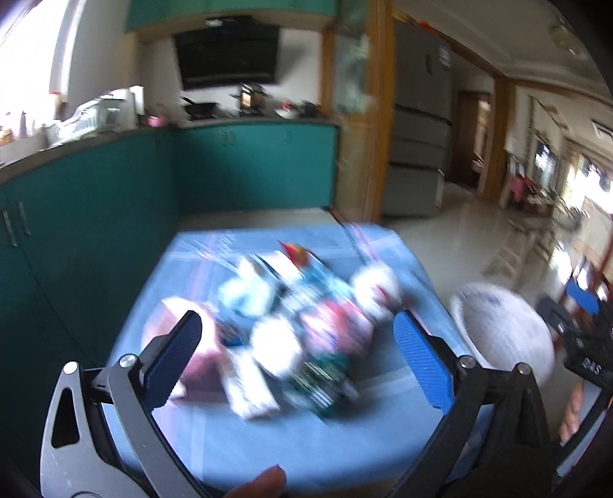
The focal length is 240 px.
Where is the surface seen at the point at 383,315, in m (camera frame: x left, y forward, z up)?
(-0.120, 0.301, -0.095)

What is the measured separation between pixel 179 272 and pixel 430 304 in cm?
47.0

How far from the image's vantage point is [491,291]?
40.5 cm

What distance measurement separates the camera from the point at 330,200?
2.010 m

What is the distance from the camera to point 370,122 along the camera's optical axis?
123.5 centimetres

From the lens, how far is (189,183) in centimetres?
169.1

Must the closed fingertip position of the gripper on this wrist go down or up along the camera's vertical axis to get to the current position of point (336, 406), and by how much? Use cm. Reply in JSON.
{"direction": "down", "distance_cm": 11.4}

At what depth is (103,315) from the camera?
2.084ft

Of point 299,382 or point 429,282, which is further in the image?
point 429,282

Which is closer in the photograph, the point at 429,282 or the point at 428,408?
the point at 428,408

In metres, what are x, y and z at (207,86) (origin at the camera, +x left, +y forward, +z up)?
(0.824, 1.693, 1.486)

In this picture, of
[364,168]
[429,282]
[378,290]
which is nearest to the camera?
[378,290]

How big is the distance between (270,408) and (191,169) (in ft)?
5.980

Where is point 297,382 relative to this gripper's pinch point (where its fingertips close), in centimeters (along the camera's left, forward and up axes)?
(-0.1, 7.3, -9.9)

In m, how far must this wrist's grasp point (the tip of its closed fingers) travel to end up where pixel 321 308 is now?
0.144

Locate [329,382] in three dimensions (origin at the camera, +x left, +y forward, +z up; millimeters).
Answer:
(-31, 195, -128)

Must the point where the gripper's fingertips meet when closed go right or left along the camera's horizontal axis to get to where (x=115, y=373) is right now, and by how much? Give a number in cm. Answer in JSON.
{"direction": "left", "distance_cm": 6.2}

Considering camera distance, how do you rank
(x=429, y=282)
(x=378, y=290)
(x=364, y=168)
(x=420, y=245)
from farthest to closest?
1. (x=420, y=245)
2. (x=364, y=168)
3. (x=429, y=282)
4. (x=378, y=290)

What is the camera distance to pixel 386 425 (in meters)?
0.187

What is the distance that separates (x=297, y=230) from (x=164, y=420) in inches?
19.70

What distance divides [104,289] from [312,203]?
5.483 feet

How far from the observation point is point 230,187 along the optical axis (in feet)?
5.849

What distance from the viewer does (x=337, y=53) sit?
1477 millimetres

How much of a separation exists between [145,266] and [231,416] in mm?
1163

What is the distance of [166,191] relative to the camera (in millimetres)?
1426

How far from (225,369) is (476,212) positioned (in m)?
3.388

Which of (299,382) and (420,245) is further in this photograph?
(420,245)
